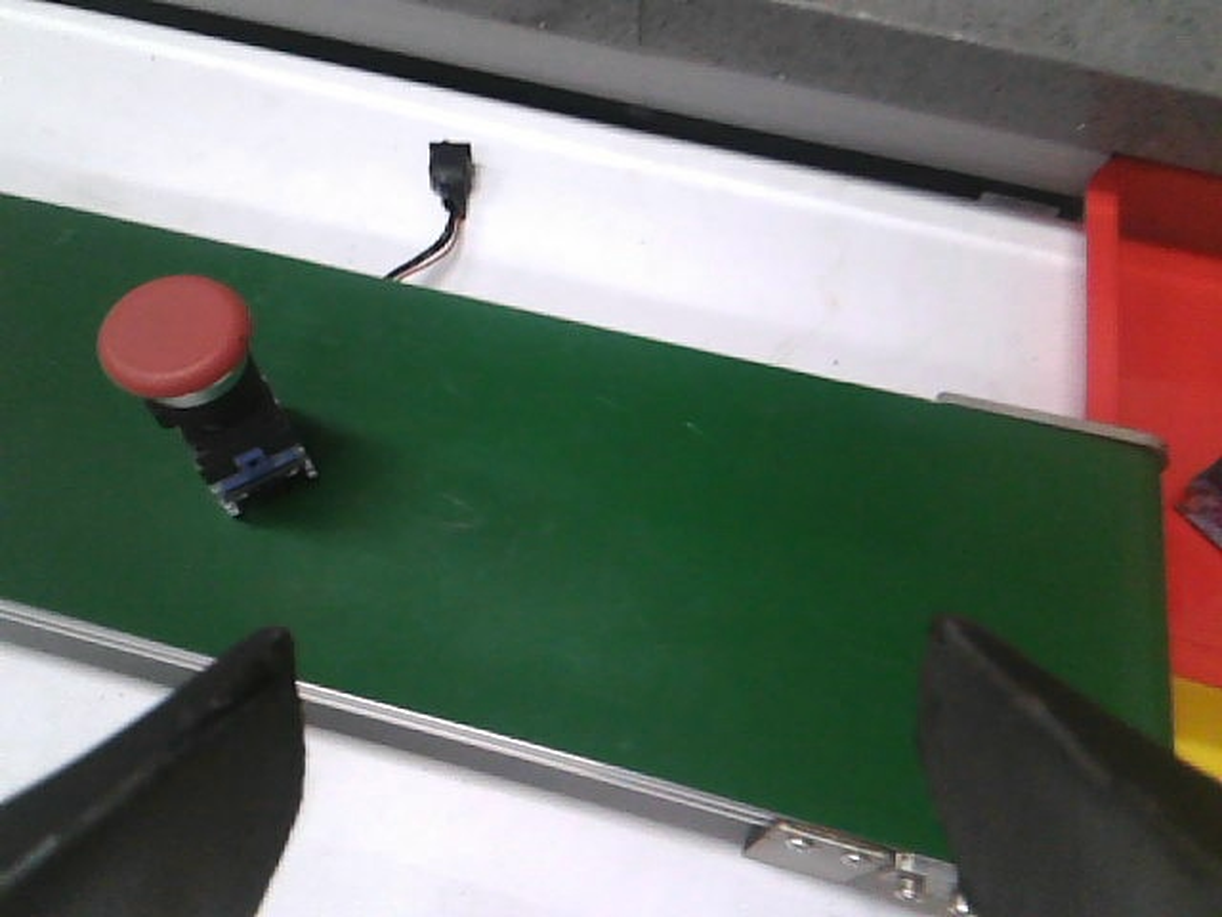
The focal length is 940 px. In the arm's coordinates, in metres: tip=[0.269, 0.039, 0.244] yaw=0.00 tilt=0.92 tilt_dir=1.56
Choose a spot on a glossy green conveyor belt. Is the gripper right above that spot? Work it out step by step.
Glossy green conveyor belt: at (655, 558)
Where the gripper would land: (619, 906)
Offset right in the picture ≈ 0.012 m
Offset up in the picture ≈ 0.090 m
Picture right, in the arm's axes = (cos(yaw), sin(yaw)) = (cos(0.00), sin(0.00)) = (1.000, 0.000)
Picture up, in the arm's axes = (-sin(yaw), cos(yaw)) = (0.000, 1.000)
Move = offset right × picture right + offset up × picture up = 0.012 × (1.000, 0.000) + 0.090 × (0.000, 1.000) = (0.012, 0.090) m
Target = tip + move = (0.269, 0.039) + (0.012, 0.090) = (0.281, 0.129) m
Distance to move = √(0.012² + 0.090²) = 0.091 m
Lined up (within 0.02 m)? 0.091 ≥ 0.02, so no
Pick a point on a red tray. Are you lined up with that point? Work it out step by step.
Red tray: at (1152, 214)
Where the gripper would land: (619, 906)
Offset right in the picture ≈ 0.252 m
Offset up in the picture ≈ 0.285 m
Picture right, in the arm's axes = (cos(yaw), sin(yaw)) = (cos(0.00), sin(0.00)) = (1.000, 0.000)
Picture up, in the arm's axes = (-sin(yaw), cos(yaw)) = (0.000, 1.000)
Move = offset right × picture right + offset up × picture up = 0.252 × (1.000, 0.000) + 0.285 × (0.000, 1.000) = (0.252, 0.285) m
Target = tip + move = (0.269, 0.039) + (0.252, 0.285) = (0.521, 0.324) m
Distance to move = √(0.252² + 0.285²) = 0.380 m
Lined up (within 0.02 m)? 0.380 ≥ 0.02, so no
